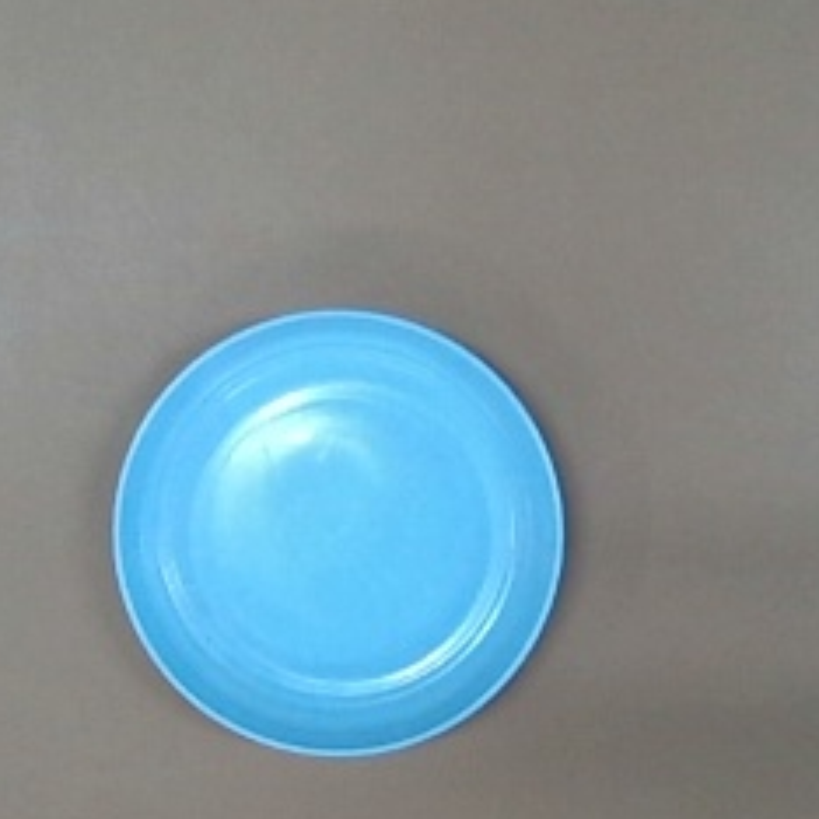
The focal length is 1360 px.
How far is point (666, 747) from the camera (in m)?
0.638
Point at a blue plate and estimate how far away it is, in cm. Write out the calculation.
Location: (337, 505)
Endpoints: (117, 533), (561, 533)
Apparent size = 561 - 117 = 444 px
Real size ≈ 19.9 cm
Distance from the camera = focal length × real size / apparent size = 1360 × 19.9 / 444 = 61.0 cm
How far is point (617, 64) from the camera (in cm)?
60.9
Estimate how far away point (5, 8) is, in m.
0.608
